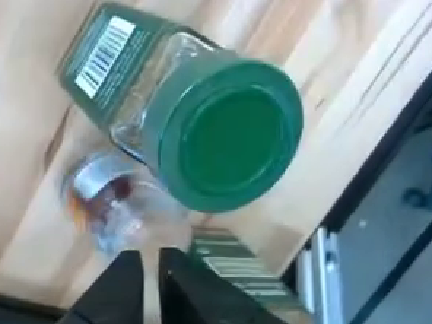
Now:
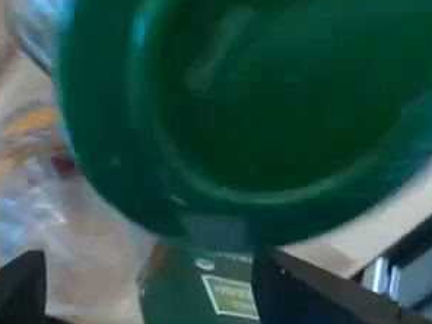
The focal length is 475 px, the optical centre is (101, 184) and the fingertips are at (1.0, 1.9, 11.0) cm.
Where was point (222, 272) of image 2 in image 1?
[217, 253]
